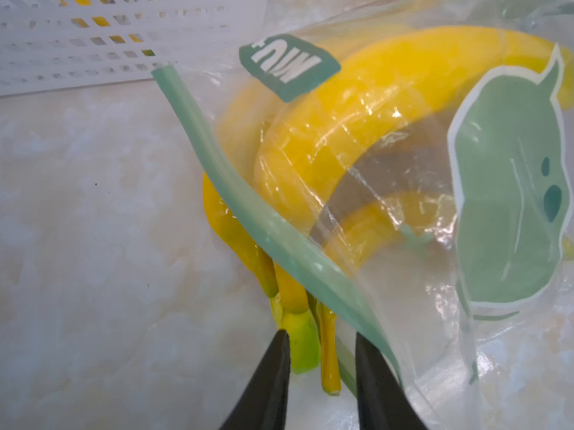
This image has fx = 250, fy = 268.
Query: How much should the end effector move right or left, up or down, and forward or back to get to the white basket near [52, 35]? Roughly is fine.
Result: Left 160 millimetres; up 102 millimetres; forward 112 millimetres.
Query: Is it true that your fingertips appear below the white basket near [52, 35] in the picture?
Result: Yes.
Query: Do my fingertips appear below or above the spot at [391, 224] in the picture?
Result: Below.
